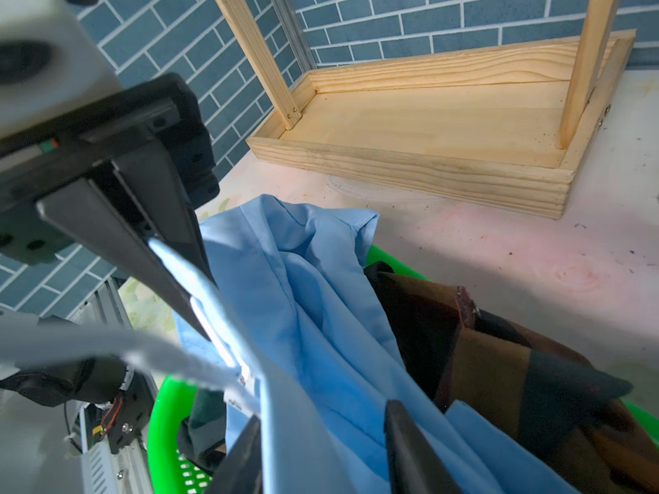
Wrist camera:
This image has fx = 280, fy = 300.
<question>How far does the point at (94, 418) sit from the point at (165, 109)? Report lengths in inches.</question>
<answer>Straight line: 20.7 inches.</answer>
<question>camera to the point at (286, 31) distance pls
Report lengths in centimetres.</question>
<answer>Depth: 73.1 centimetres.</answer>
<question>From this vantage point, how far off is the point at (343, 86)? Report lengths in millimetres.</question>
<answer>Estimated at 631 millimetres.</answer>
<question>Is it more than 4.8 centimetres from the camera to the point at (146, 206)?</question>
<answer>Yes</answer>
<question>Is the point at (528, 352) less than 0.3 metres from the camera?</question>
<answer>Yes</answer>
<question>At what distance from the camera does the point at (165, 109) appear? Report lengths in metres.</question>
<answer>That's 0.114 metres.</answer>
